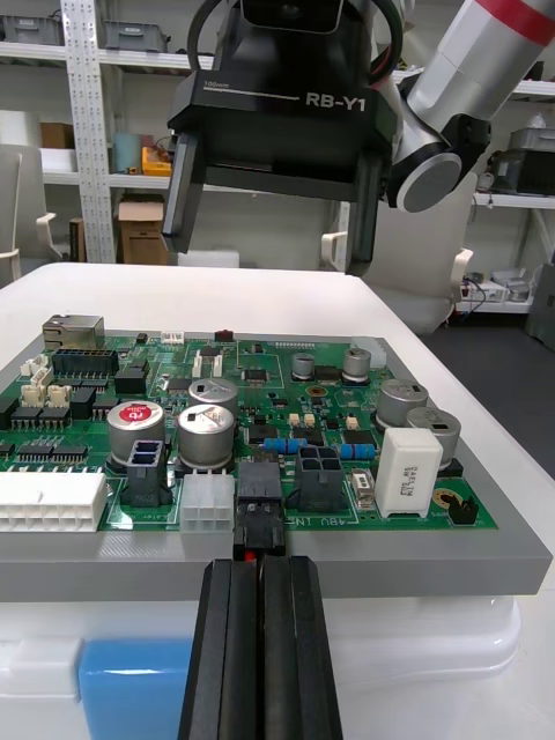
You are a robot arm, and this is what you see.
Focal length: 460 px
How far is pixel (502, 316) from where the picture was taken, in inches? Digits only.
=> 128.6
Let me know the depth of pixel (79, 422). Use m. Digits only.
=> 0.169
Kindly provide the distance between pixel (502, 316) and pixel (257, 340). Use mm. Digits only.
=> 3464
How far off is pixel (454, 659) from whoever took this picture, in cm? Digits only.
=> 15.1
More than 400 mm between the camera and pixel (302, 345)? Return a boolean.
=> false
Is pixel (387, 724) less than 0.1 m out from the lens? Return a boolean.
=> false
